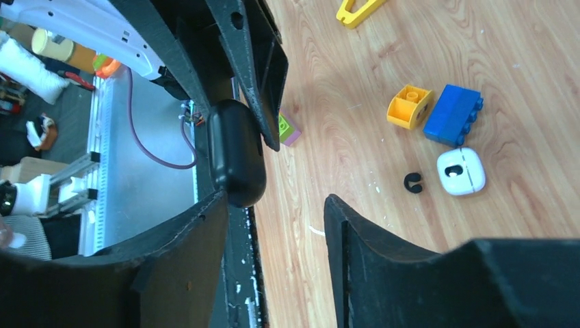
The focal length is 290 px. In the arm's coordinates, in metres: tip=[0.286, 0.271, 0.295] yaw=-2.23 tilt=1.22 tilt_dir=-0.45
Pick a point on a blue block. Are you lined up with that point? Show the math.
Blue block: at (459, 104)
Spot straight below the gripper: (387, 228)
Gap right in the picture ~ 0.103 m
Gap up in the picture ~ 0.137 m
Picture right, in the arm's axes = (cos(yaw), sin(yaw)) = (cos(-2.23), sin(-2.23)) = (-0.612, -0.790)
Picture up, in the arm's axes = (-sin(yaw), cos(yaw)) = (0.790, -0.612)
Move = gap right * picture right + gap up * picture up = 0.103 * (-0.612, -0.790) + 0.137 * (0.790, -0.612) = (0.045, -0.165) m
Target = tip + move = (0.286, 0.271) + (0.045, -0.165) = (0.331, 0.106) m
Distance to move = sqrt(0.045**2 + (-0.165)**2) = 0.171 m
Lined up (within 0.02 m)? 0.171 >= 0.02, so no
